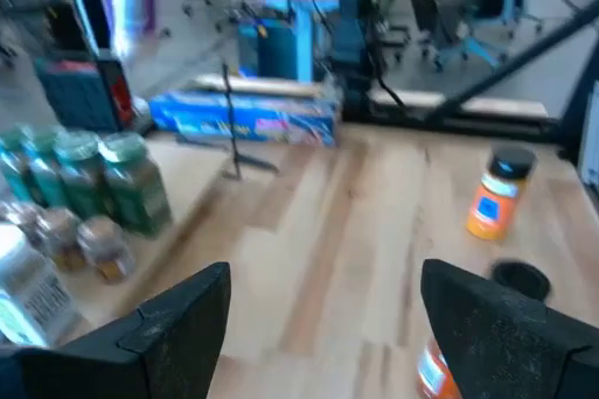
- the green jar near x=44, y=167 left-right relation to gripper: left
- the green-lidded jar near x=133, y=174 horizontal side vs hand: left
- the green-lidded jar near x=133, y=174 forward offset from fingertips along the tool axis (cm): 26.9
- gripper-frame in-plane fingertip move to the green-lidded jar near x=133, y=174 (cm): 16.4 left and 3.6 down
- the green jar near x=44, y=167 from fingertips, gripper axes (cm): 26.5 left, 3.3 down and 28.8 forward
